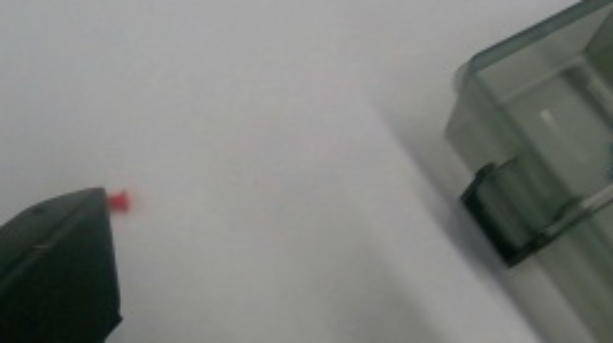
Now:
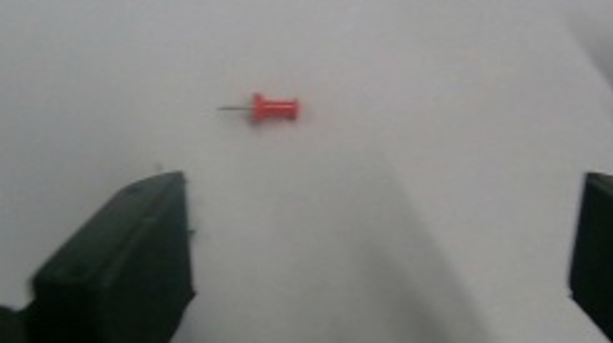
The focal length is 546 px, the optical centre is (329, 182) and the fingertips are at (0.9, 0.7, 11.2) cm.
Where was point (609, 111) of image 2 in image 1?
[412, 186]
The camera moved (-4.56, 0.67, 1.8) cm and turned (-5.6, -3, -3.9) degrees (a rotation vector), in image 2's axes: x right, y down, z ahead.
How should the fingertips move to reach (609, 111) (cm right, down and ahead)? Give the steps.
In image 1: (412, 186)
Lens distortion: small
Without the rotation = (412, 186) rotated by (5.6, 3, 3.9) degrees = (443, 139)
Shift in x = 443 - 609 = -166 px
Pixels from centre = 443 - 329 = 114 px
Depth = (focal length · move right - pixels from centre · move ahead) / shift = (546 · (-4.56) - 114 · 1.8) / (-166) = (-2489.76 - 205.2) / (-166) = -2694.96 / (-166) = 16.2 cm
Right of the camera = (x - centre x) · depth / focal length = (609 - 329) · 16.2 / 546 = 8.3 cm
Down from the camera = (y - centre y) · depth / focal length = (111 - 182) · 16.2 / 546 = -2.1 cm
Offset = (right, down, depth) - fingertips = (8.3, -2.1, 16.2) - (0.9, 0.7, 11.2) = (7.4, -2.8, 5.0) cm
Would the fingertips close on that exact spot? no
